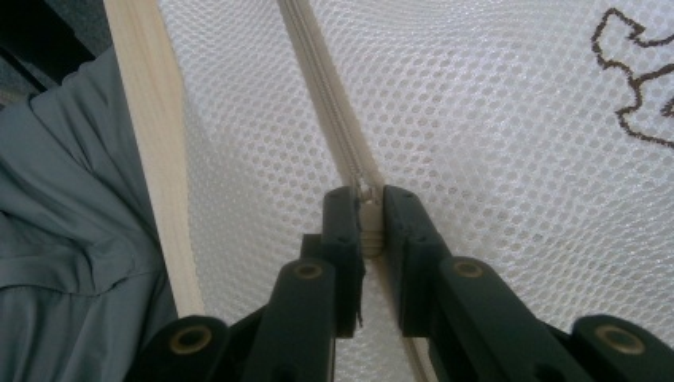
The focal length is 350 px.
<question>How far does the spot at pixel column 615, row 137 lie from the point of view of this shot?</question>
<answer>Looks like 4.2 inches.</answer>
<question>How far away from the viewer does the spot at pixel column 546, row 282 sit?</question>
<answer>I'd say 3.9 inches.</answer>
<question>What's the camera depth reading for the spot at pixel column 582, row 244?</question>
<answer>Maybe 4.5 inches.</answer>
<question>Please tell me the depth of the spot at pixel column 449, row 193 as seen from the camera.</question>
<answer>It's 4.8 inches away.</answer>
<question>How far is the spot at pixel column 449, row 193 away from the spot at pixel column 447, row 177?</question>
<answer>Roughly 0.2 inches in a straight line.</answer>
